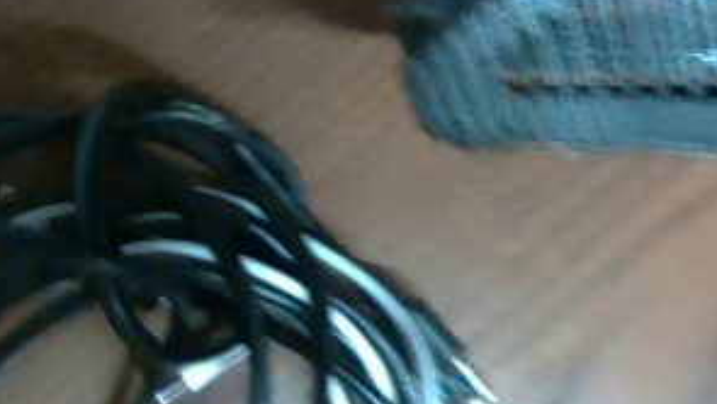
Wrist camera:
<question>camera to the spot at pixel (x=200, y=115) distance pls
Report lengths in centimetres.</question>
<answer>Close to 19.3 centimetres.</answer>
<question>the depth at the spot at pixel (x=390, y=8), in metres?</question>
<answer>It's about 0.209 metres away.</answer>
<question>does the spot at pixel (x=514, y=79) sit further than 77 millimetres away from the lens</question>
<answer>yes</answer>
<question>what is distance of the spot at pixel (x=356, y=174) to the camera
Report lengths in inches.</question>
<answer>It's about 8.0 inches away.</answer>
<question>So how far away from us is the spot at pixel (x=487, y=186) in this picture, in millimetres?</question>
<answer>About 211 millimetres.</answer>
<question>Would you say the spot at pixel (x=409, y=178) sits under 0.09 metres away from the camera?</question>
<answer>no</answer>
